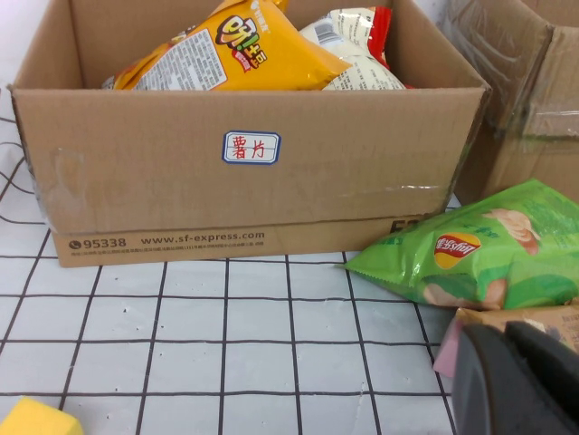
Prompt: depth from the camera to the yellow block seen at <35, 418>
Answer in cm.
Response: 29 centimeters from the camera.

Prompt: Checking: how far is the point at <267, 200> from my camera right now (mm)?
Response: It's roughly 403 millimeters from the lens.

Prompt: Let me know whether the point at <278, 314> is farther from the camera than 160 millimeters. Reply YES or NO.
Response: YES

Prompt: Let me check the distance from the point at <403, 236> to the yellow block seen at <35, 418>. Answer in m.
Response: Approximately 0.27 meters.

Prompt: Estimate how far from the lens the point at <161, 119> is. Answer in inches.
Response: 13 inches.

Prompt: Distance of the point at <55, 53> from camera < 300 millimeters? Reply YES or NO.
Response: NO

